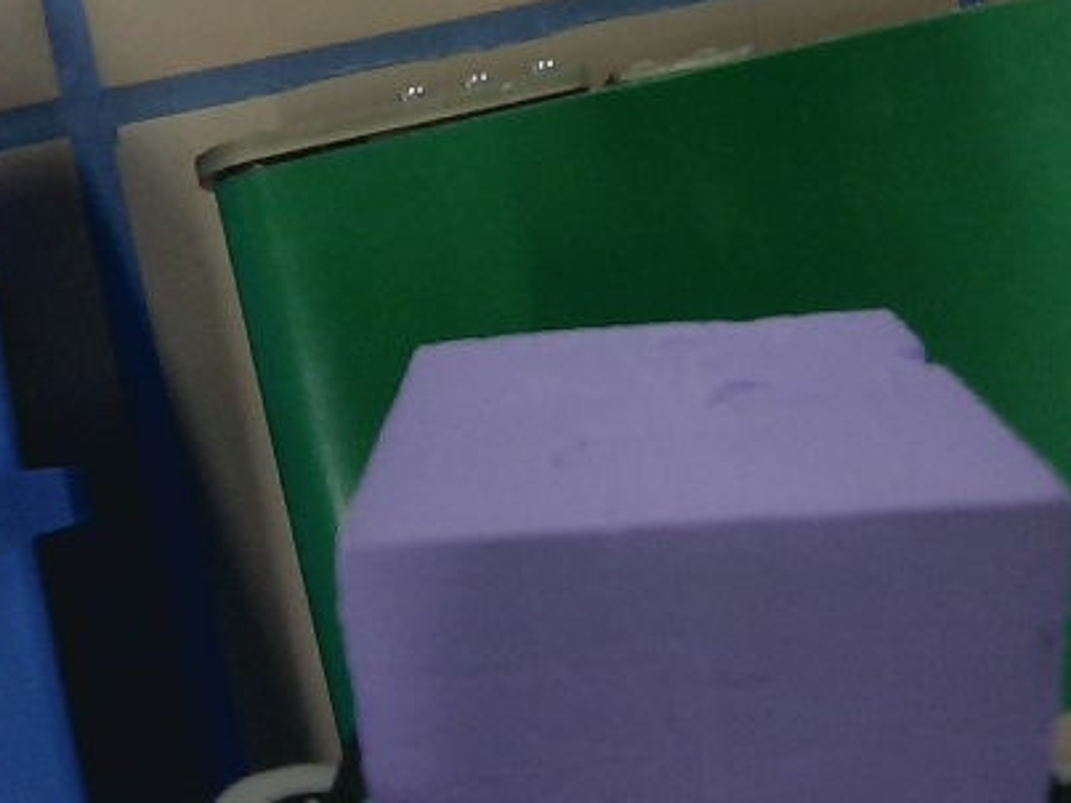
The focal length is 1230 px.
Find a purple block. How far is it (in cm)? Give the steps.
Pixel: (702, 596)
Edges: (341, 599), (1067, 599)
Span in the image = 1067 - 341 = 726 px
Actual span ~ 5.9 cm
Depth = focal length * actual span / span in the image = 1230 * 5.9 / 726 = 10.0 cm
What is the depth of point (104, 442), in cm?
29.3
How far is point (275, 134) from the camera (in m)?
0.242
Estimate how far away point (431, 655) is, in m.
0.101
